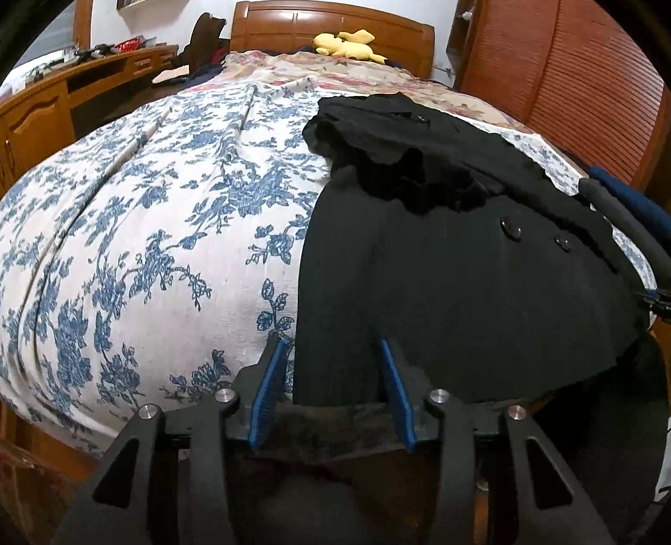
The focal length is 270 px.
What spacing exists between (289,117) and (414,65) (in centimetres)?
168.2

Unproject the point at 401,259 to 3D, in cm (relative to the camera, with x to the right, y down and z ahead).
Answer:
(3.3, -0.7, 13.2)

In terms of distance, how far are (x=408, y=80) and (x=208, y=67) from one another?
999mm

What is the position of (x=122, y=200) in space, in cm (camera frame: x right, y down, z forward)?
(-16.5, -5.7, 15.5)

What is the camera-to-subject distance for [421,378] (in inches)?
3.19

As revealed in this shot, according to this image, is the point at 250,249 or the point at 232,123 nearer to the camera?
the point at 250,249

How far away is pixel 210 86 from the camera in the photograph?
583 mm

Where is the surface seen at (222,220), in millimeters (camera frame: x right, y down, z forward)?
(-60, -28, 132)

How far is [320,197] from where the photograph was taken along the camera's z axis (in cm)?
15.7

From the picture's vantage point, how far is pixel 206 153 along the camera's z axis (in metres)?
0.242

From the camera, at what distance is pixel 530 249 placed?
0.163 metres

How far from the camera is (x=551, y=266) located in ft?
0.515

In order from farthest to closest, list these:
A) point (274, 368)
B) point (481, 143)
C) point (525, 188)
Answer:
point (481, 143) → point (525, 188) → point (274, 368)

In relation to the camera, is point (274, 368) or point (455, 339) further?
point (455, 339)

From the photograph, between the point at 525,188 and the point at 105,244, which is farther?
the point at 525,188

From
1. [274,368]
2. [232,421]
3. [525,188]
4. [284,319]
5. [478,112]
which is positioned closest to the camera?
[232,421]

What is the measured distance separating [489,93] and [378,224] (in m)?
1.573

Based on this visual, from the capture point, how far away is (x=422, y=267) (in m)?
0.131

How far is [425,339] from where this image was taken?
11.1cm

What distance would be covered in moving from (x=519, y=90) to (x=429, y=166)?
1.385 m

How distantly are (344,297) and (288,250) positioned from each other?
3.5 centimetres

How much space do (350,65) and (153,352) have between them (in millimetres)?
1548

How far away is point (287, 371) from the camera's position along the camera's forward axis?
0.102m
